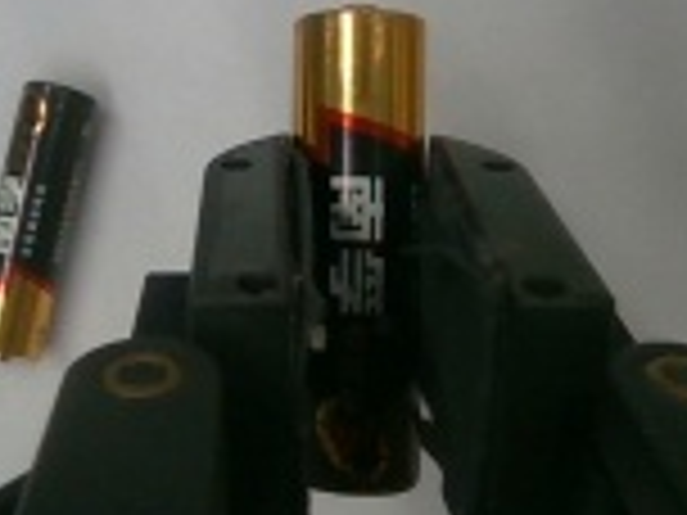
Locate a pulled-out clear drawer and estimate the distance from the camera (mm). Not in this picture
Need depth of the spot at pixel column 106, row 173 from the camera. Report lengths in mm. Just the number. 185
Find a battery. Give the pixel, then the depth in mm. column 354, row 182, 87 millimeters
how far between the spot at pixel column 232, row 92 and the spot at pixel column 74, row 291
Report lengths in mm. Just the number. 48
